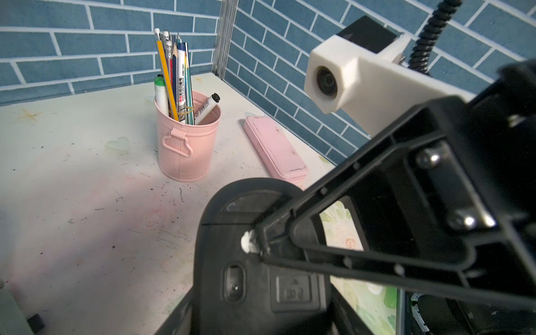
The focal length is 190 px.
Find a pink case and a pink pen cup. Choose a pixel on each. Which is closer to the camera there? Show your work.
Pink case: at (285, 164), depth ≈ 41.6 cm
Pink pen cup: at (185, 141), depth ≈ 26.4 cm
Comparison: 26.4 < 41.6
Answer: pink pen cup
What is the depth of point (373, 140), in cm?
7.5
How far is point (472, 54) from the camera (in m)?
0.368
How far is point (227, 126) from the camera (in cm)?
47.1
